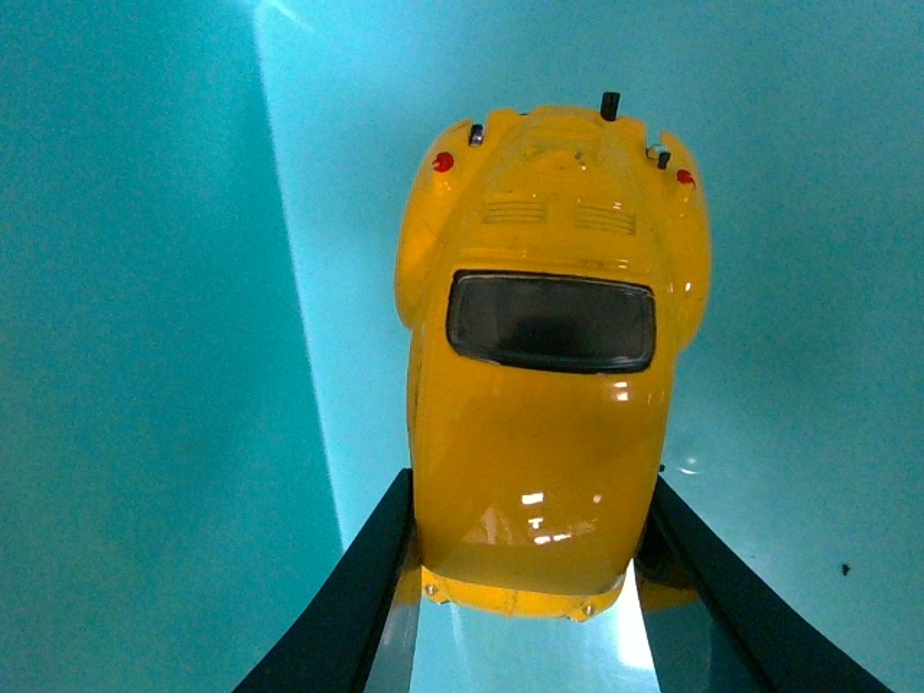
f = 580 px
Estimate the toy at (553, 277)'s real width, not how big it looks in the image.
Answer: 35 millimetres
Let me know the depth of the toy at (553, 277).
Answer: 74 millimetres
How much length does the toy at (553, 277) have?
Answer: 77 millimetres
